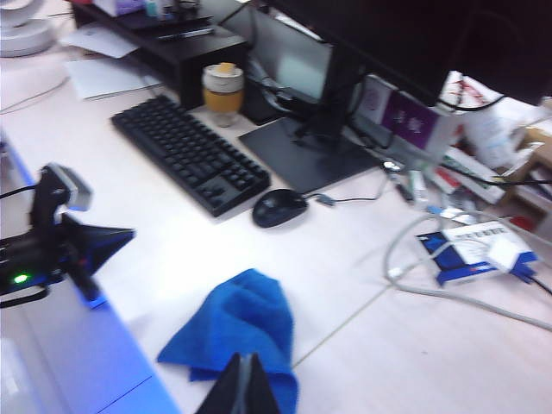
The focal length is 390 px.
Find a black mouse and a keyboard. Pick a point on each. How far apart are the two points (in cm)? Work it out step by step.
Black mouse: at (282, 204), depth ≈ 67.9 cm
Keyboard: at (216, 172), depth ≈ 72.5 cm
Difference across the image ≈ 13.6 cm
Depth difference = 72.5 − 67.9 = 4.6 cm
Total distance = √(difference across the image² + depth difference²) = √(13.6² + 4.6²) = 14.4 cm
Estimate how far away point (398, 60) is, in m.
0.54
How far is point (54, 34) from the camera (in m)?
1.13
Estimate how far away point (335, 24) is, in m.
0.62
